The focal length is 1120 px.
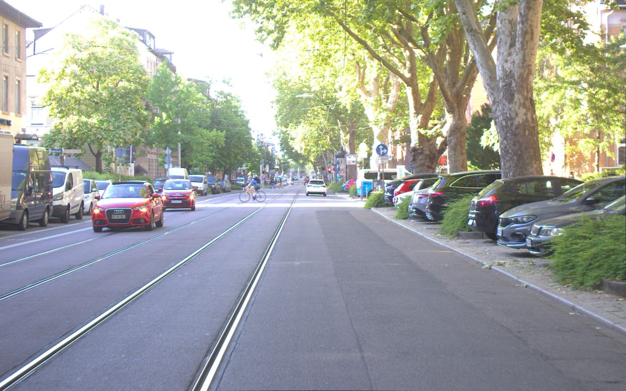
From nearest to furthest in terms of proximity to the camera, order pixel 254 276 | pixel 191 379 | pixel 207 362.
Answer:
pixel 191 379
pixel 207 362
pixel 254 276

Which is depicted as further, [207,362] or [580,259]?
[580,259]

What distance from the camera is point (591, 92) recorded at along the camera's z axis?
5860 centimetres

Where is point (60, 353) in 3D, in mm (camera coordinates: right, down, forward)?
(-2162, 1386, 9627)

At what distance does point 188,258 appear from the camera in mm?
20865

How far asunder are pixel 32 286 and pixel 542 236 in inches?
319

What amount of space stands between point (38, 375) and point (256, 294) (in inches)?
250

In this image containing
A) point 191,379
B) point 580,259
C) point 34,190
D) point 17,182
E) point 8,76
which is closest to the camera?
point 191,379

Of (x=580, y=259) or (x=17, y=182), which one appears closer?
(x=580, y=259)

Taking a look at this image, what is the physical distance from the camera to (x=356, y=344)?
10.1 meters

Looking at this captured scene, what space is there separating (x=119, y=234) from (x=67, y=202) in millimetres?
11778

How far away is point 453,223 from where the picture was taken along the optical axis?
1149 inches

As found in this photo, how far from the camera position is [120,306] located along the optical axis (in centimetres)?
1320

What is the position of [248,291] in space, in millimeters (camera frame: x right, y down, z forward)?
(-832, 1322, 14834)

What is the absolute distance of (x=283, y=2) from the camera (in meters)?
41.6

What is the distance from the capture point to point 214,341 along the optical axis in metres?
10.3

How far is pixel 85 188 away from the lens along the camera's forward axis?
42.6 meters

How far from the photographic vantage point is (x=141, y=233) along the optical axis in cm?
2949

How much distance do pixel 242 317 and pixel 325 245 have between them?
1233cm

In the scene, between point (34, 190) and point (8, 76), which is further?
point (8, 76)

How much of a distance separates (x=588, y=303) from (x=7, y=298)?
7167mm

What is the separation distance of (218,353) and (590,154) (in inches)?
2536

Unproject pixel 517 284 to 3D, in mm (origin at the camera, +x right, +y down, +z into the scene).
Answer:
(3053, 1364, 16487)
